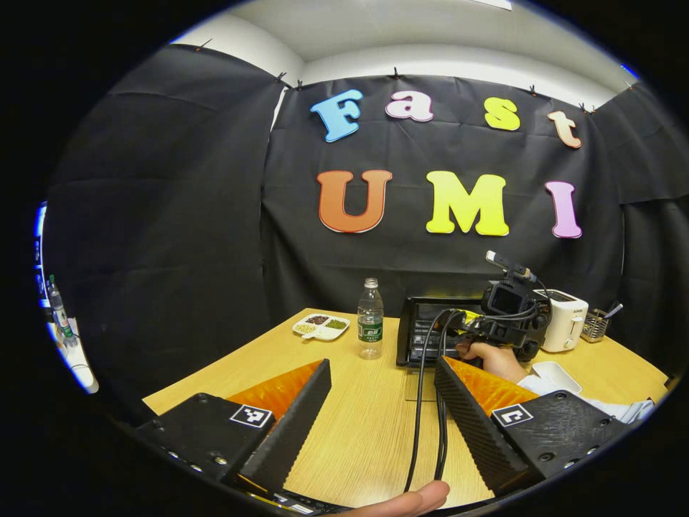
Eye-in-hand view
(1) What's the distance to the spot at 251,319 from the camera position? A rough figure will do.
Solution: ~87 cm
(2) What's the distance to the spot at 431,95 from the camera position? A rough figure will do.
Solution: ~78 cm
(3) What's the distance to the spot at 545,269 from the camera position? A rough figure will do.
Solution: ~65 cm
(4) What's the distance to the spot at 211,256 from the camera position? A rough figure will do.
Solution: ~73 cm
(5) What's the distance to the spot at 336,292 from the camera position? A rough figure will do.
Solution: ~89 cm
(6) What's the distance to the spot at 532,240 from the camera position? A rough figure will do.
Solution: ~67 cm
